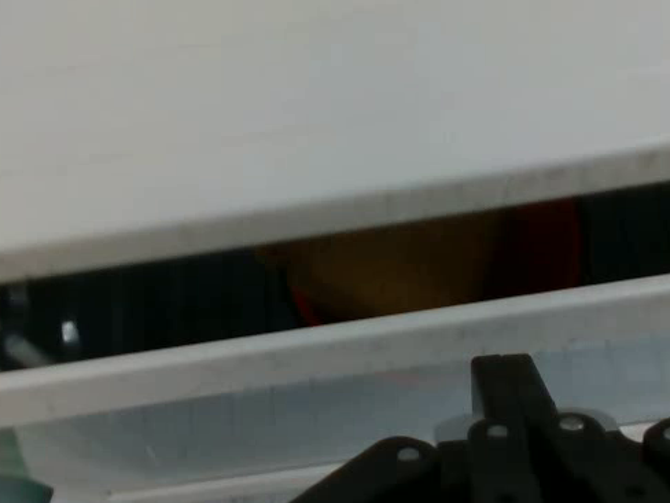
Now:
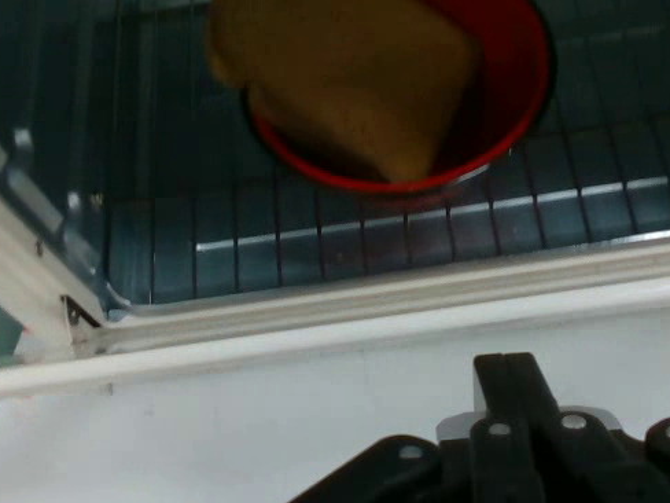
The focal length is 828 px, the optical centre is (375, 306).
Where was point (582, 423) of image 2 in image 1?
on the gripper
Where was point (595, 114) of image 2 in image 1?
[621, 260]
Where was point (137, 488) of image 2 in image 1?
out of view
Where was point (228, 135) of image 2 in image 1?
[258, 274]
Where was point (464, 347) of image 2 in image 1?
hidden
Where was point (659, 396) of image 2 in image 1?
out of view
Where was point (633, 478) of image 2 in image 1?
on the gripper
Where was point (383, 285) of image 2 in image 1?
hidden
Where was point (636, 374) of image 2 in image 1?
out of view
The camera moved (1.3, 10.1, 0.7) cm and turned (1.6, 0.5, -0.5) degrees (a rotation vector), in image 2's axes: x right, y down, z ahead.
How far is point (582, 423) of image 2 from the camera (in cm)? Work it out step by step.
Same point in image 1: it moves with the camera, so can't triangulate
Depth by eye ~ 14.6 cm
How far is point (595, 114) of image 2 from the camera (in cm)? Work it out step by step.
Same point in image 1: (621, 260)
Lens distortion: small
Corrected for the turn = (621, 260) rotated by (-1.6, -0.5, 0.5) degrees = (613, 285)
Shift in y = 285 - 114 = 171 px
Pixels from centre = 285 - 306 = -21 px
Depth = (focal length * move down - pixels from centre * move ahead) / shift = (828 * 10.1 - (-21) * 0.7) / 171 = (8362.8 - (-14.7)) / 171 = 8377.5 / 171 = 49.0 cm
